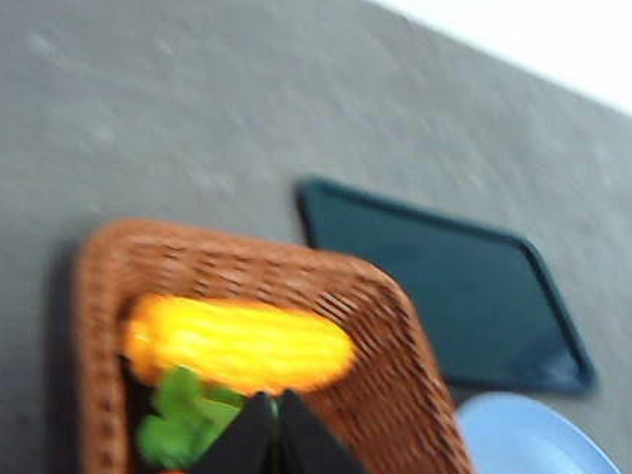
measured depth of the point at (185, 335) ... 295 mm
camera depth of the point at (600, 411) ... 562 mm
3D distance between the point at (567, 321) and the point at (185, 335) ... 414 mm
